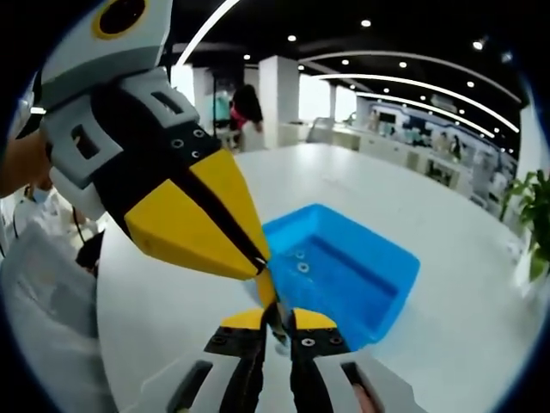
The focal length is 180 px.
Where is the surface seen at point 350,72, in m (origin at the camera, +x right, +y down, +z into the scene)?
(1.945, -3.900, 3.416)

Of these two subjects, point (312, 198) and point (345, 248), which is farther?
point (312, 198)

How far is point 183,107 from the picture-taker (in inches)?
2.77

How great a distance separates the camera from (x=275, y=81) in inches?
119.65

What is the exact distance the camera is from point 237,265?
0.06m

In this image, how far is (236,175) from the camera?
0.07 meters

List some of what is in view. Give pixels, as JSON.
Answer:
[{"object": "tweezers", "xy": [277, 335]}]

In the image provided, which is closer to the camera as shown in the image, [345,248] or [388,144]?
[345,248]

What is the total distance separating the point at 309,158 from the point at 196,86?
3.78m

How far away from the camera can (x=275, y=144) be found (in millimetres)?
3755

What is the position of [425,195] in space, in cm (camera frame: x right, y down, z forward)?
(50.4, -7.7, 46.4)

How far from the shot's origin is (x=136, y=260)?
224 mm

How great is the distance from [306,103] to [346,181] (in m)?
4.55

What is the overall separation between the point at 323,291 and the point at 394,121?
16.893 ft

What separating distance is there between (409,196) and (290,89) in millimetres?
4027

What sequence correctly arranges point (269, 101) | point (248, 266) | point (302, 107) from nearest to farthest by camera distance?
point (248, 266) < point (269, 101) < point (302, 107)

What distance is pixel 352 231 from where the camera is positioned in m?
0.23

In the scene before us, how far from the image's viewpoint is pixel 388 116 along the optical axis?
3560mm
